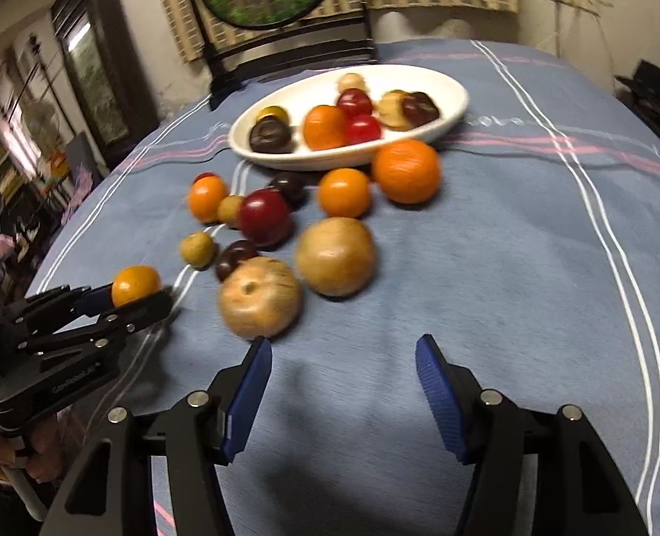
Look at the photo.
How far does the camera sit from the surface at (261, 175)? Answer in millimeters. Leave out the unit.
254
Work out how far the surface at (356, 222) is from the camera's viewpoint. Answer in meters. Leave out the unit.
0.159
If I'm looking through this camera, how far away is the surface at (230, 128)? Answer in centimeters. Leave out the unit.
35.9
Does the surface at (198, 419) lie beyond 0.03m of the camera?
yep
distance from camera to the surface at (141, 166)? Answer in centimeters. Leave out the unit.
39.6
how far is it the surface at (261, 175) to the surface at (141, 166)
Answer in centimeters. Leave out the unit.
30.3
